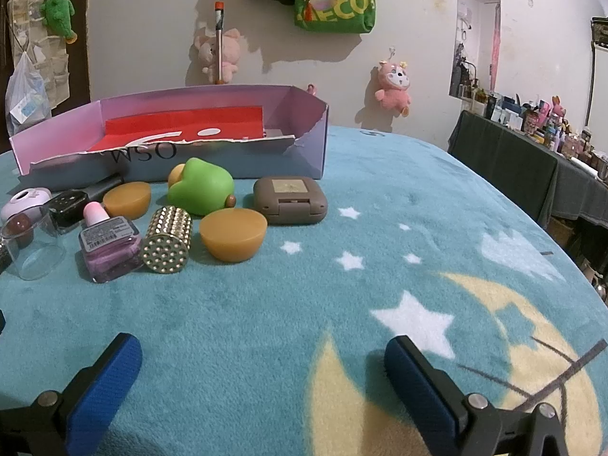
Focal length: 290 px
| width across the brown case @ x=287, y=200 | 4.7cm |
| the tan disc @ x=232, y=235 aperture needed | 3.4cm |
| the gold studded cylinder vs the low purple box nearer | the gold studded cylinder |
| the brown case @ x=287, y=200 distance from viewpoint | 18.2cm |
